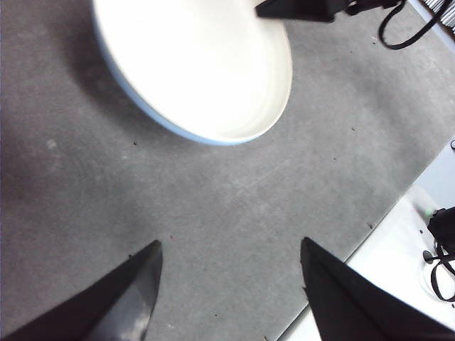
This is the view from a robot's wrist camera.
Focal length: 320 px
> how far to the white plate located at (204,65) from gripper tips in each direction
(in inches)
Left by 1.2 in, up by 2.2 in, forward by 9.5 in
